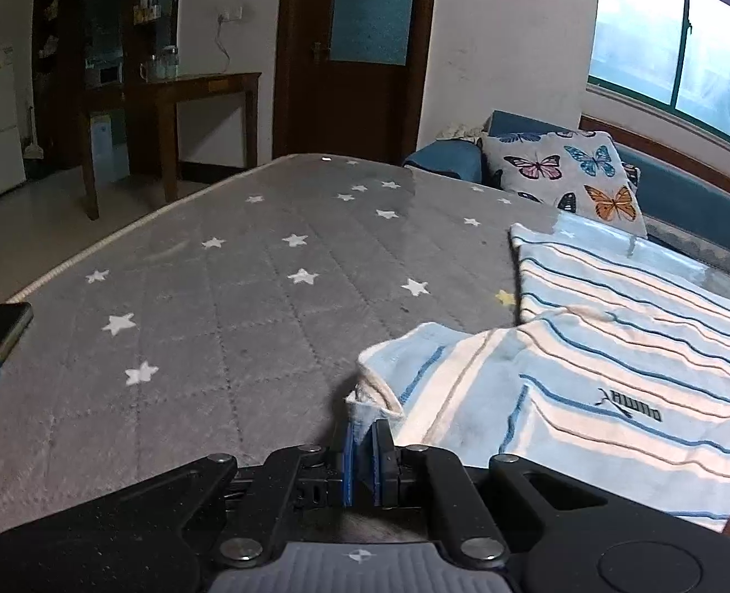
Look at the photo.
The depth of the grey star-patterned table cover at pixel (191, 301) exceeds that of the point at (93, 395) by 9 centimeters.
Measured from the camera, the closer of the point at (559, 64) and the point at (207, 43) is the point at (559, 64).
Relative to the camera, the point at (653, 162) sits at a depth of 144 centimeters.
